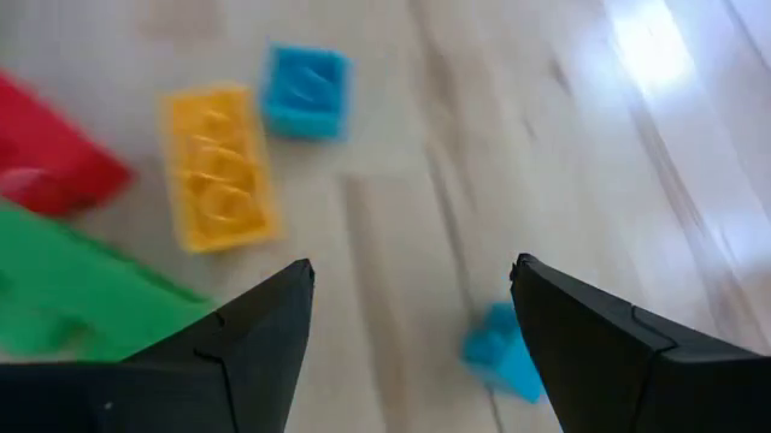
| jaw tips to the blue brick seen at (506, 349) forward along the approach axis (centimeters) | 1.5 |
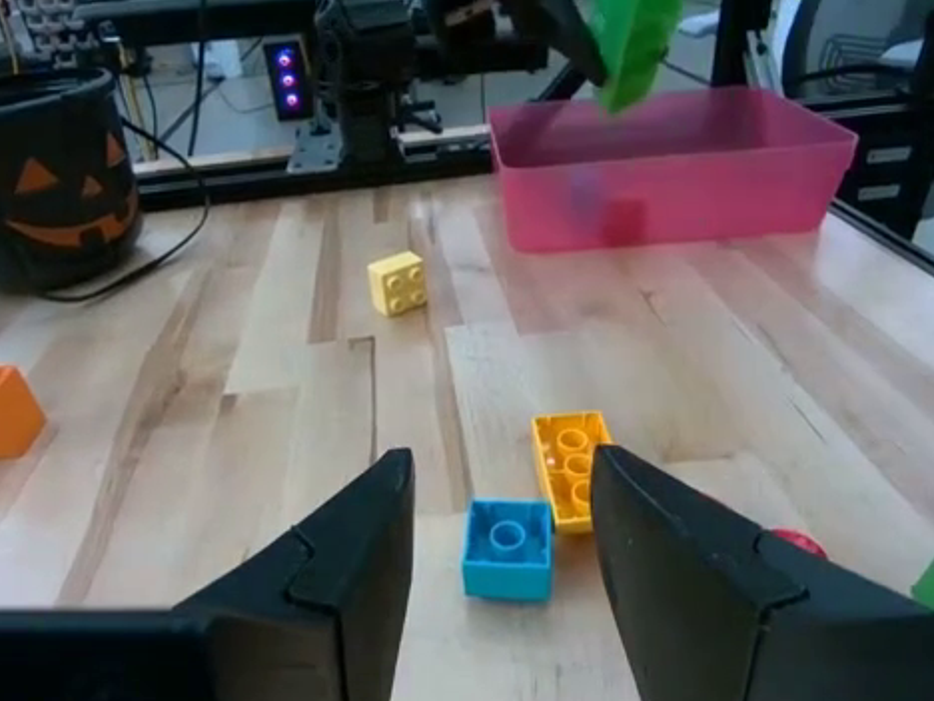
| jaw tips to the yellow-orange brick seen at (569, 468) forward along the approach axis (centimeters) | 14.0 |
